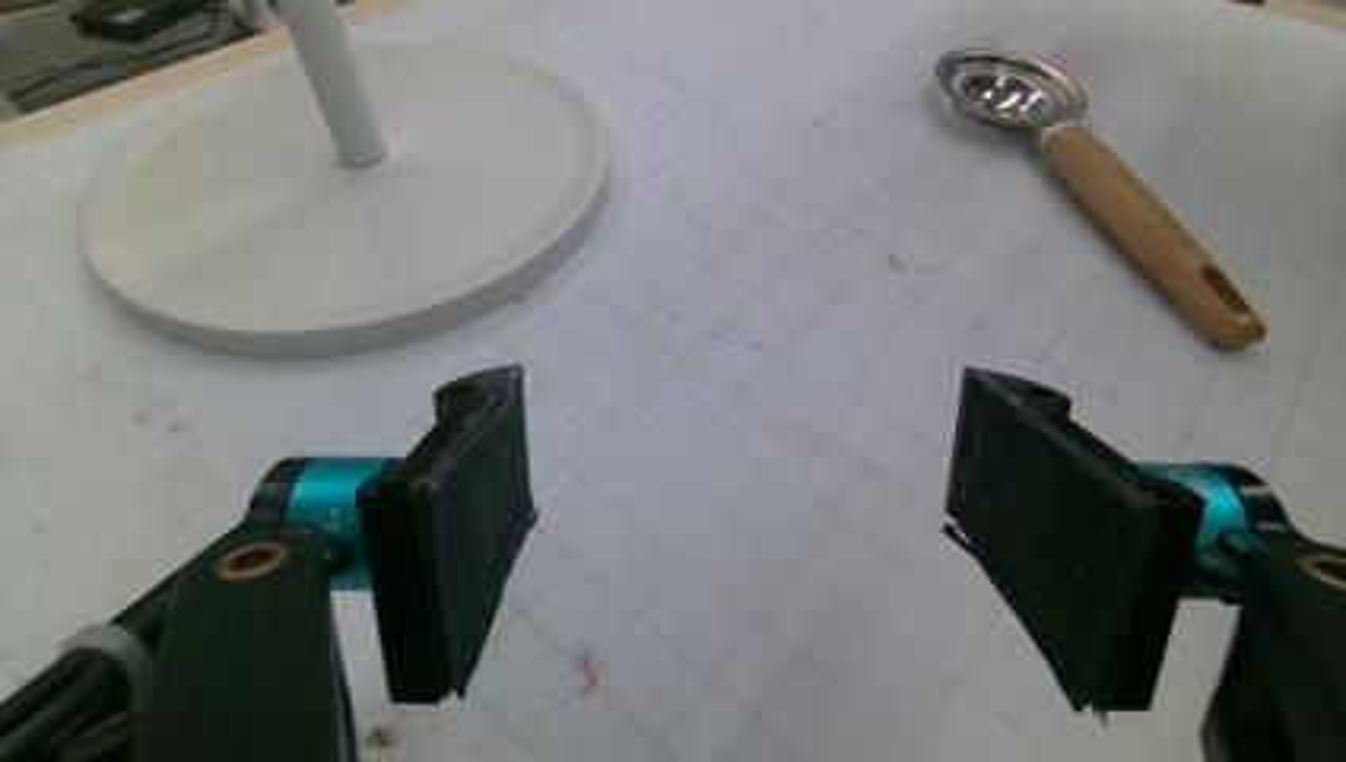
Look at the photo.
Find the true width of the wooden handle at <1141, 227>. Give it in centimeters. 1.9
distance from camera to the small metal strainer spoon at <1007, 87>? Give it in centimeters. 34.2
